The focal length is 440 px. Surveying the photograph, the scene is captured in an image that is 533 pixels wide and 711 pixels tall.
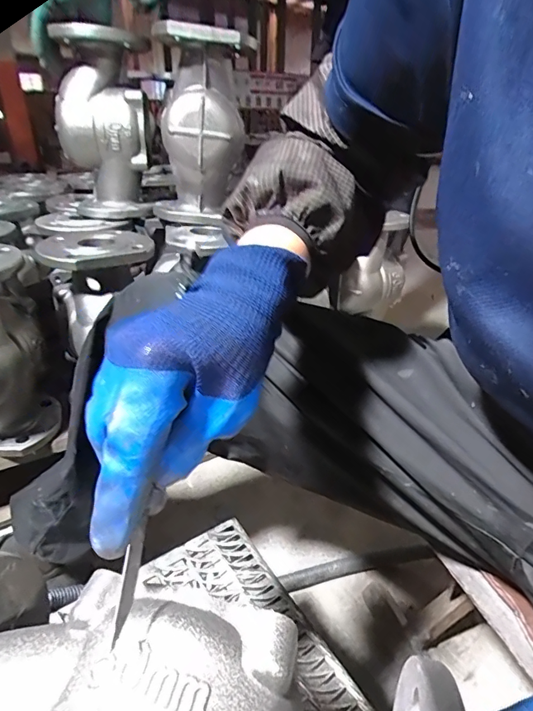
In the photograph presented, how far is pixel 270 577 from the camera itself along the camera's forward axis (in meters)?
0.40

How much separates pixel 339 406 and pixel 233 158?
1.837 feet

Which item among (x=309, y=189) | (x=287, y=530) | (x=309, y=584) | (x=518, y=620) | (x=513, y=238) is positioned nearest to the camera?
(x=513, y=238)

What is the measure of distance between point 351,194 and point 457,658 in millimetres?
564

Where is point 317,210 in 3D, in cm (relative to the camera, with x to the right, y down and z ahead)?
(3.3, -9.3, 28.4)

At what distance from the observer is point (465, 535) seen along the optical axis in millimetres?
337

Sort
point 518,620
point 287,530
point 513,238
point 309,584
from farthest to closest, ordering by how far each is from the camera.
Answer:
point 287,530 > point 309,584 > point 518,620 > point 513,238

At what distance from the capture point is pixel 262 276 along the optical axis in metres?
0.25

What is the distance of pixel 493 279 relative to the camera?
0.638 ft

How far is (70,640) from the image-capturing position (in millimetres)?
223

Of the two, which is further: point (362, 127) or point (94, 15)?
point (94, 15)

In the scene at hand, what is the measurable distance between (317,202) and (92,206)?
0.63 metres

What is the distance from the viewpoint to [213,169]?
0.70 meters

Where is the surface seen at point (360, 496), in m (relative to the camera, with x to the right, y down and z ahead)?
(0.089, 0.134, 0.421)

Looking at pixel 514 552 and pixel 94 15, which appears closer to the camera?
pixel 514 552

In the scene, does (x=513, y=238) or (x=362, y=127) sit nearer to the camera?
(x=513, y=238)

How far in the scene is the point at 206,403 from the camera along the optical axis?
0.721 ft

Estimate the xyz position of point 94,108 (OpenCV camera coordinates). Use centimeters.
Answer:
(-26.4, -37.7, 67.5)

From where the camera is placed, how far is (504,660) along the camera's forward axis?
0.53 m

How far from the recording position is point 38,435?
659 mm

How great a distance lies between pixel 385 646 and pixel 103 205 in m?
0.79

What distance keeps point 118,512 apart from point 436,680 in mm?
163

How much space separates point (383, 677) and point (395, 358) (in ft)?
1.27
